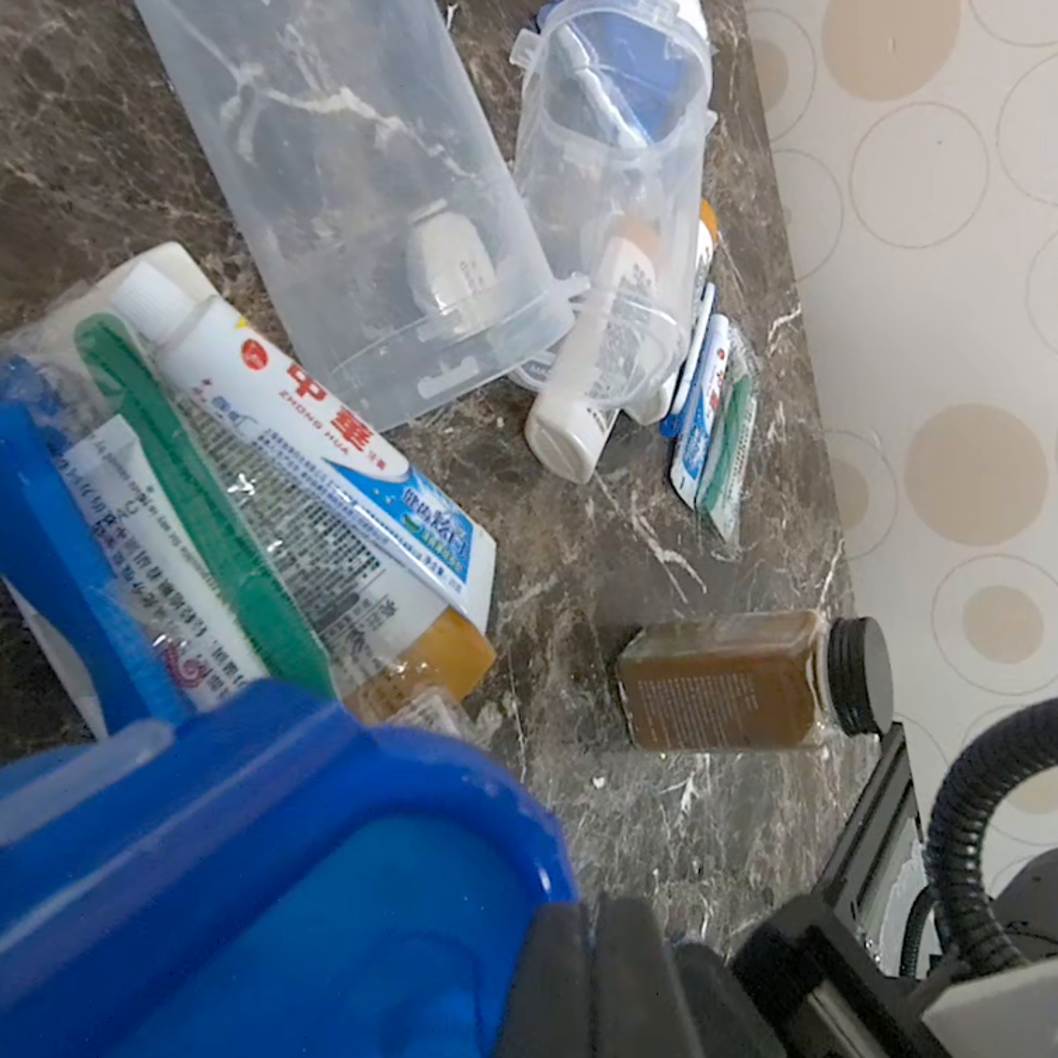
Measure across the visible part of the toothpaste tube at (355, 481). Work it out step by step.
Physical size ~ 10.4 cm
Opposite edges: (122, 278), (490, 598)
Size in pixels = sqrt((490 - 122)**2 + (598 - 278)**2) = 488 px
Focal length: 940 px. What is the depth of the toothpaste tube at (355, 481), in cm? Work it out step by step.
Depth = focal length * physical size / size in pixels = 940 * 10.4 / 488 = 20.0 cm
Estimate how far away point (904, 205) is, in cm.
74.9
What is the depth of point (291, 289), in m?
0.253
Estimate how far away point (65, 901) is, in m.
0.071
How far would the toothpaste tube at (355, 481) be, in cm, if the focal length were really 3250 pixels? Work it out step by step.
Depth = focal length * physical size / size in pixels = 3250 * 10.4 / 488 = 69.3 cm
